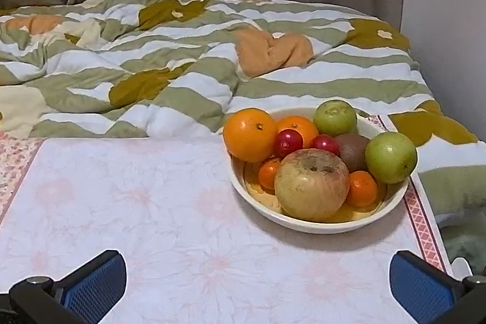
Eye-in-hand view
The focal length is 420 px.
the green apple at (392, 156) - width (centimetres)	5.3
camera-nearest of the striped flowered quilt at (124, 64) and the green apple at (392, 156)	green apple
